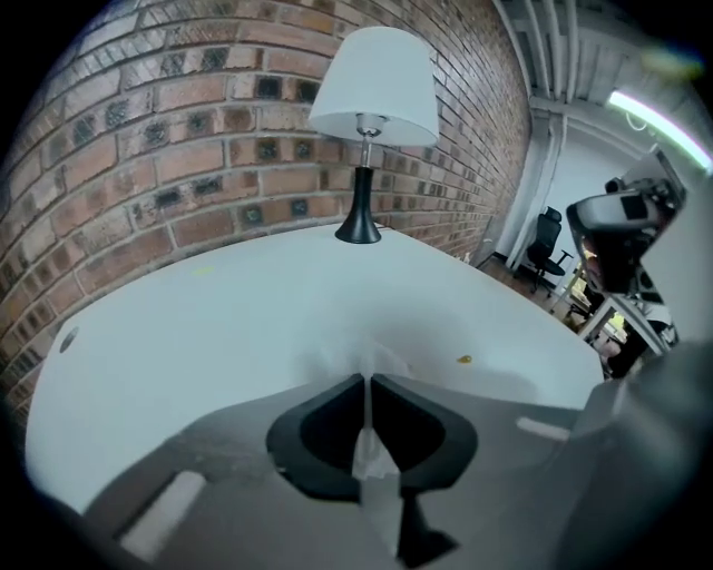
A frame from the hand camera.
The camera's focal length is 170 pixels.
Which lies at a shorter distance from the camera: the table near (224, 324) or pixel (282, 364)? Pixel (282, 364)
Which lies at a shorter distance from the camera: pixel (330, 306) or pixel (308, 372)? Pixel (308, 372)
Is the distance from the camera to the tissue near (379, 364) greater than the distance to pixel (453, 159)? No
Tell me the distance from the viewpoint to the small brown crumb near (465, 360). 13.1 cm
